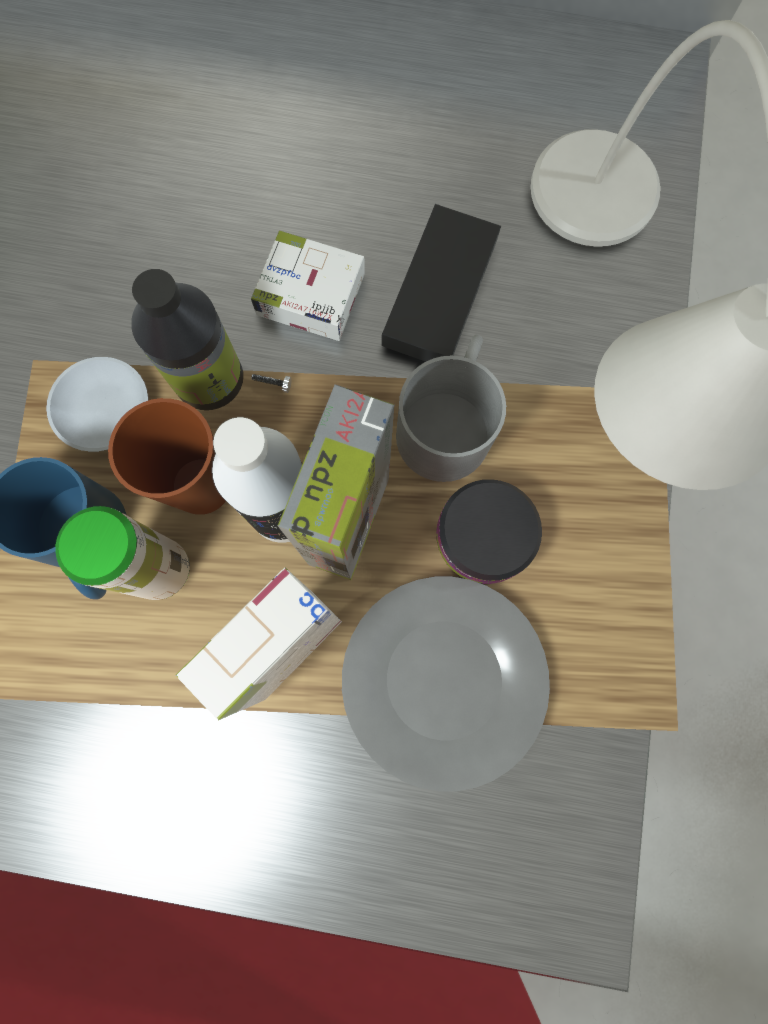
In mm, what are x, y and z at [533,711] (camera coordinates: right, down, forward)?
(120, 161, 524)

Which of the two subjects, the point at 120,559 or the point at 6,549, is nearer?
the point at 120,559

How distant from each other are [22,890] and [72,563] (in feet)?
2.003

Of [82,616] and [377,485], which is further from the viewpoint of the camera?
[82,616]

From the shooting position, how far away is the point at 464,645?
0.542 meters

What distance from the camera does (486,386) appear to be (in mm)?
535

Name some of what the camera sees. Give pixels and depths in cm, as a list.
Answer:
- can (120, 555): 42.4 cm
- plate (445, 684): 53.6 cm

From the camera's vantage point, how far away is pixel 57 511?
56.2 centimetres

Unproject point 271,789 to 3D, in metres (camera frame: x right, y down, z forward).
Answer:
(-0.090, 0.222, 0.521)

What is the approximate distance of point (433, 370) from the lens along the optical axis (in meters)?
0.535

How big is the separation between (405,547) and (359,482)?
18.5 cm

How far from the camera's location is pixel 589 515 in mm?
571

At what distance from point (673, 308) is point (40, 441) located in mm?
595

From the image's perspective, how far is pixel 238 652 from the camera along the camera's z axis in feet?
1.251

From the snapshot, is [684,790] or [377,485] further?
[684,790]

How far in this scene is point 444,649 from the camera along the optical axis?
0.542 m

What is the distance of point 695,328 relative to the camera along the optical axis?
348mm

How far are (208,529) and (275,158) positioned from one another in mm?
376
